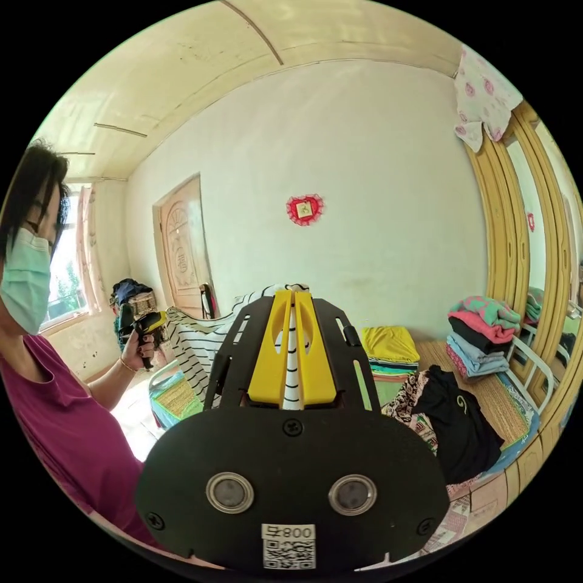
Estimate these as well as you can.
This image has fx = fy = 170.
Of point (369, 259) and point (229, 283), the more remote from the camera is point (229, 283).
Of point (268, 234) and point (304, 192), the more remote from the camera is point (268, 234).
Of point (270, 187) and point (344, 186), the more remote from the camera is point (270, 187).
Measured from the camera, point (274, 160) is 109 centimeters away.
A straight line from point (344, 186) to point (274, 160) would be 59 centimeters long.
